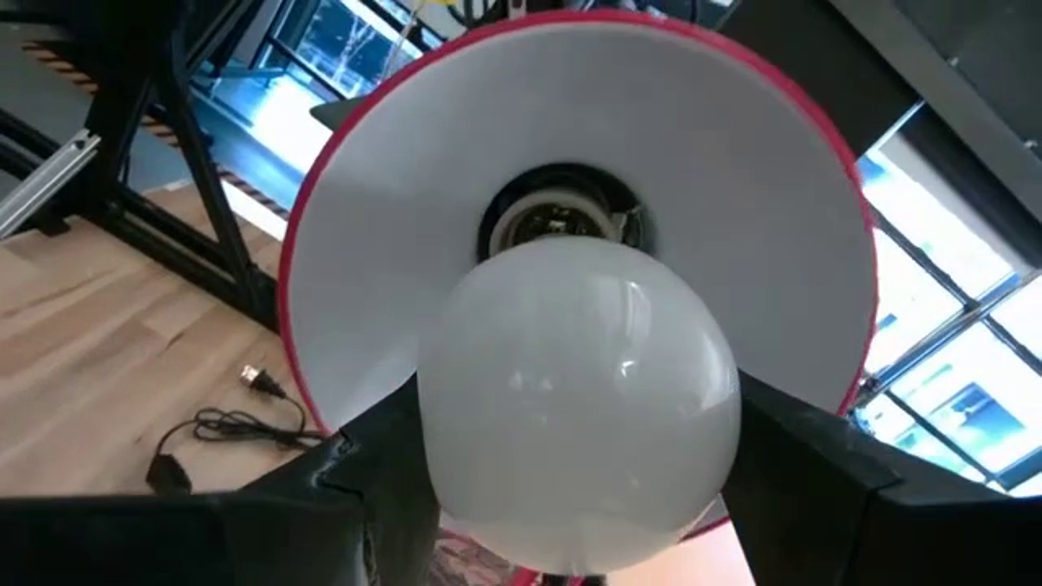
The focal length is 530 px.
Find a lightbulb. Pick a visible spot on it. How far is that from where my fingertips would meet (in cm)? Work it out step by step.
Where the fingertips would meet: pixel (581, 383), depth ~ 10.9 cm
Lightbulb: pixel (575, 402), depth ~ 7.6 cm
Ahead = object depth - fingertip depth = 7.6 - 10.9 = -3.3 cm
Right of the fingertips ~ -0.4 cm
Down from the fingertips ~ -0.3 cm
Straight-line distance = sqrt(ahead**2 + right**2 + down**2) = sqrt((-3.3)**2 + (-0.4)**2 + (-0.3)**2) = 3.3 cm
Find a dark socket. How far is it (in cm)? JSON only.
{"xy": [554, 215], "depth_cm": 14.6}
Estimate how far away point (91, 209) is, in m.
0.627
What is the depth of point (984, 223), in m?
3.409
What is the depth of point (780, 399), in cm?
8.4
